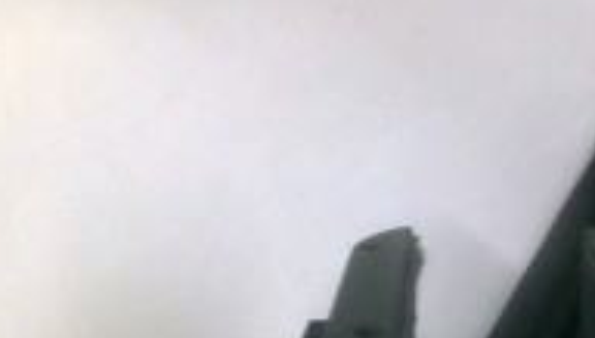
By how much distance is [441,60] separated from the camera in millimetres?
155

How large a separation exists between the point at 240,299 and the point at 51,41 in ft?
0.306

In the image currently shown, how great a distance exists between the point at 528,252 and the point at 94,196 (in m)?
0.097

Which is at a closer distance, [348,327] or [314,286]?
[348,327]

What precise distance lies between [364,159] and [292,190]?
0.017 meters

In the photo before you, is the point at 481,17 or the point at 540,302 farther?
the point at 481,17

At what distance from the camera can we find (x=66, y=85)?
7.17 inches

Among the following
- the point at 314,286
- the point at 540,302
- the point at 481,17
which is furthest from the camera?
the point at 481,17

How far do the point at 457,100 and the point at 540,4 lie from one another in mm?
33

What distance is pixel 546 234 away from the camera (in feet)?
0.375

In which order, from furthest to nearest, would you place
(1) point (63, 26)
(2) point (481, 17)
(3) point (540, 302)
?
(1) point (63, 26) → (2) point (481, 17) → (3) point (540, 302)

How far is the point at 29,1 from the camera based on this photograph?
0.202 m

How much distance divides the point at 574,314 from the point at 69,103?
0.131 metres

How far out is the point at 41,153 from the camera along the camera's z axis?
173mm

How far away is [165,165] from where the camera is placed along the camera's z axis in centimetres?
16.0

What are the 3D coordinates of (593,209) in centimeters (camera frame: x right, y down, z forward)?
(5.2, 0.7, 11.2)

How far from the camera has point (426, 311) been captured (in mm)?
125

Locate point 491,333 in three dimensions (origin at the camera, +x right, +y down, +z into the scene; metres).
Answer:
(0.031, 0.026, 0.104)

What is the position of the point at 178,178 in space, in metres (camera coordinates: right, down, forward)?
(-0.025, 0.002, 0.158)

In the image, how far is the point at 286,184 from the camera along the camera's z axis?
0.149 meters

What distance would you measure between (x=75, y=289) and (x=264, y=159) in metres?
0.047

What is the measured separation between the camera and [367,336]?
74mm
